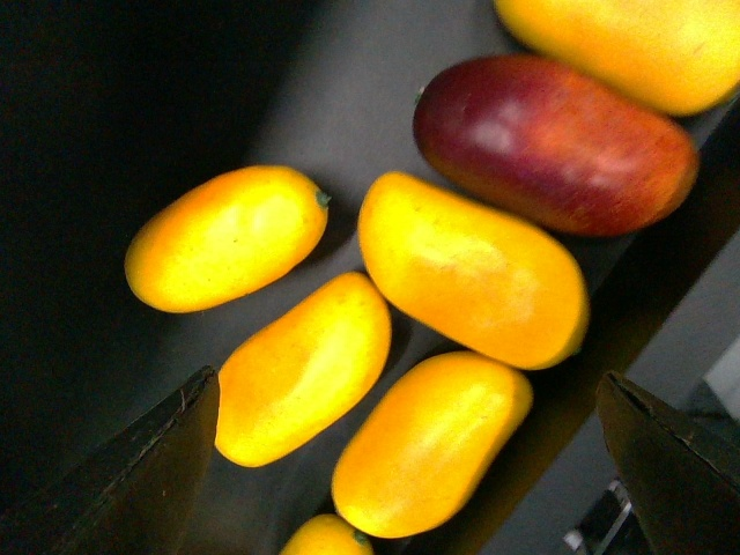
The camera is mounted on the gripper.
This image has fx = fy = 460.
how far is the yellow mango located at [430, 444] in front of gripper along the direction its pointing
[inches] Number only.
2.9
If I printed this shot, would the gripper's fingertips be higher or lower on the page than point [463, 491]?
higher
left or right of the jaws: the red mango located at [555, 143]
right
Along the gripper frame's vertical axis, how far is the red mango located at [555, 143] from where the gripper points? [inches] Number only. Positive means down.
-1.1
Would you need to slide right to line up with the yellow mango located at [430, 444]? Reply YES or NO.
YES
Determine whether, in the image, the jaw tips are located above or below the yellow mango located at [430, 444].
above
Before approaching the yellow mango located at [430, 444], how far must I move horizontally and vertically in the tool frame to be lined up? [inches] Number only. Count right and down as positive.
[0.8, 4.2]
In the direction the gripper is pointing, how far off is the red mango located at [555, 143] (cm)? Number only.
10.2
